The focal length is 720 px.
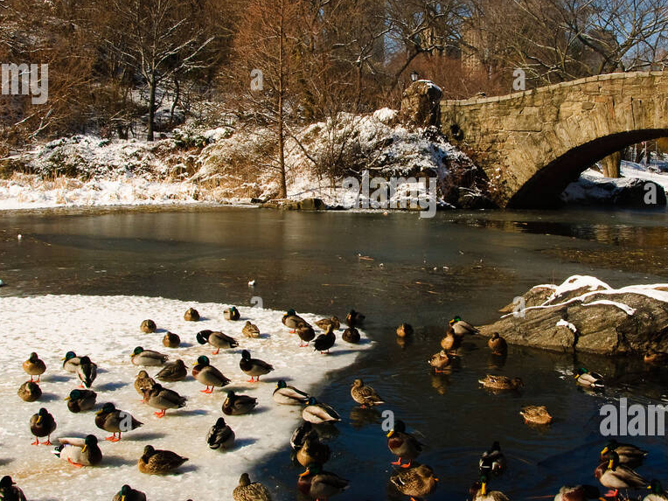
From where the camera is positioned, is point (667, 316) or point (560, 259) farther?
point (560, 259)

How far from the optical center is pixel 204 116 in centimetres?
4097

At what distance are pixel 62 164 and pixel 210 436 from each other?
3198 cm

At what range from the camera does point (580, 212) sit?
30.1 metres

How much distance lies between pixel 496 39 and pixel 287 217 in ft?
77.7

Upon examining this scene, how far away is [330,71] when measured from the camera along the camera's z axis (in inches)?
1359

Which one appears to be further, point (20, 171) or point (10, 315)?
point (20, 171)

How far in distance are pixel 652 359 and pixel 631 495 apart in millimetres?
3932

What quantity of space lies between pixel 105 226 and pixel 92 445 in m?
16.4

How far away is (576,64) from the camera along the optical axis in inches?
1582

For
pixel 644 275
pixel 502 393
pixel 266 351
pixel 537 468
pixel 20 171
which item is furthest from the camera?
pixel 20 171

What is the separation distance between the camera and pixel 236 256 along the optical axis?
16.4 m

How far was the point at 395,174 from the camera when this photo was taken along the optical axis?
30.2 meters

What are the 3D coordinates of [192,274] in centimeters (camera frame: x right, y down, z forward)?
(-270, 46, 1406)

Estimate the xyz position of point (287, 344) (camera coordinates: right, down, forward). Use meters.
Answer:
(-0.61, 1.25, 9.62)

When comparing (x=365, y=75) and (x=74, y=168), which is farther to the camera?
(x=365, y=75)

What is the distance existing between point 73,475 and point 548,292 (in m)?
7.30

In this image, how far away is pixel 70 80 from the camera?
1427 inches

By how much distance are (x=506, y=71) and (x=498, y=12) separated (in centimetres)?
407

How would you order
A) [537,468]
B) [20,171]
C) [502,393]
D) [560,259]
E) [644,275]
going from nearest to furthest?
[537,468], [502,393], [644,275], [560,259], [20,171]

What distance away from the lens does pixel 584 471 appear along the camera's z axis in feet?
19.6

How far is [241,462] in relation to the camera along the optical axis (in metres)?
6.22

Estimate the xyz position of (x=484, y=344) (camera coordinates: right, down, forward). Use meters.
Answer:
(2.06, 1.28, 9.65)
